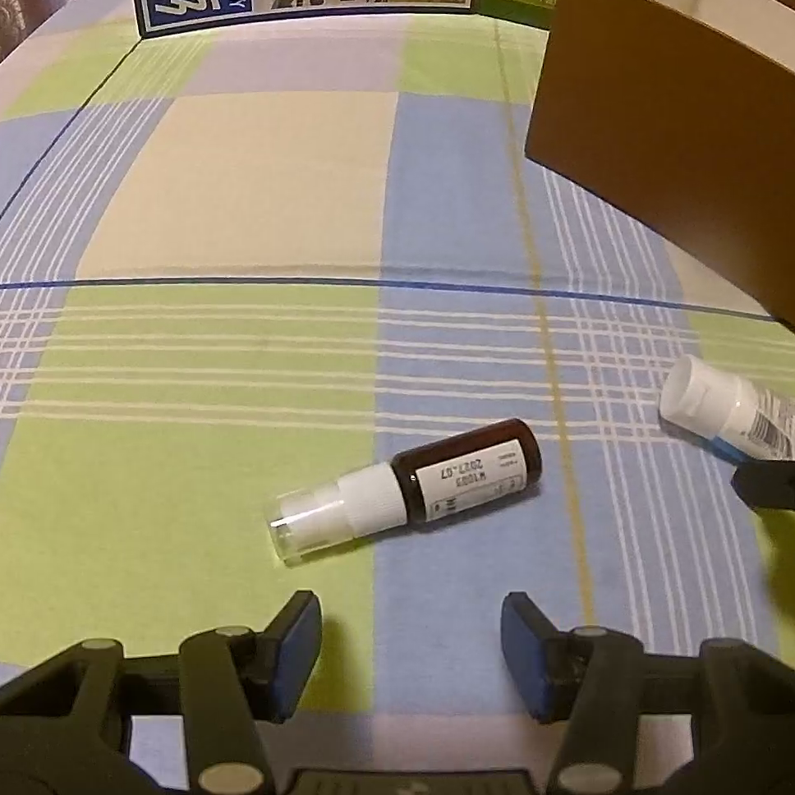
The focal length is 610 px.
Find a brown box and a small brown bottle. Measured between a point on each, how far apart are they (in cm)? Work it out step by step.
Brown box: at (699, 95), depth: about 21.7 cm
Small brown bottle: at (434, 480), depth: about 18.6 cm
Offset in the image plane: about 20.8 cm
Depth offset = 21.7 - 18.6 = 3.1 cm
Straight-line distance = sqrt(offset in the image plane^2 + depth offset^2) = sqrt(20.8^2 + 3.1^2) = 21.0 cm
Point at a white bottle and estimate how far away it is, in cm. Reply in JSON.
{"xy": [736, 414], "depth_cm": 20.9}
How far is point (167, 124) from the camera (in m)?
0.311
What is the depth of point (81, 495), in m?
0.198
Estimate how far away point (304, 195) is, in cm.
28.1
